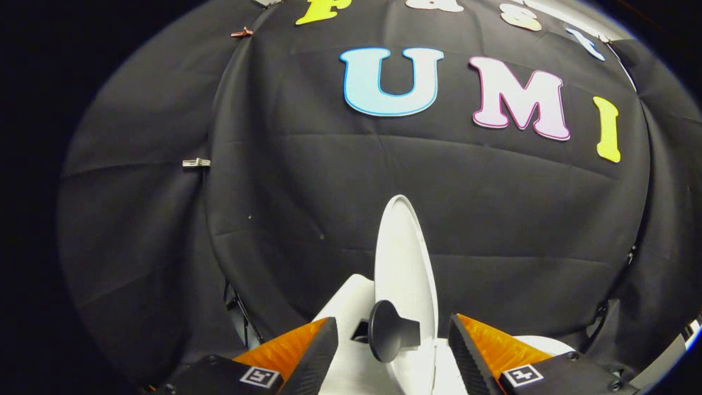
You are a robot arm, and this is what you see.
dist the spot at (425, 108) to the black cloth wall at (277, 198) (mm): 586
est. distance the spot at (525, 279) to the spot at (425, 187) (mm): 534
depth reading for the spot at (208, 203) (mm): 774
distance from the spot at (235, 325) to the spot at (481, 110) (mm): 1464
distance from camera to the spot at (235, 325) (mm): 891
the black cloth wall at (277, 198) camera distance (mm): 782
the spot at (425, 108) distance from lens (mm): 648
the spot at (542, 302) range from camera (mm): 587
